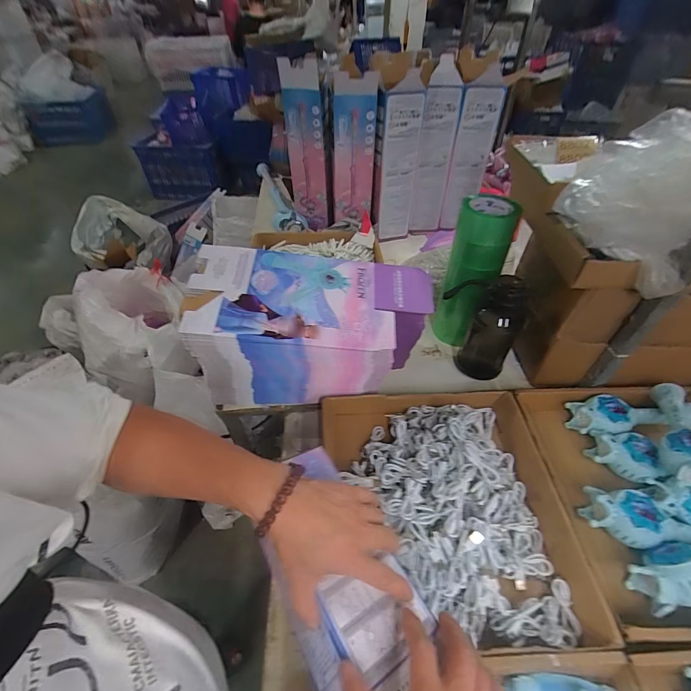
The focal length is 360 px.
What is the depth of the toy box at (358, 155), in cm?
103.2
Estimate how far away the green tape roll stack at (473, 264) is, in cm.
77.0
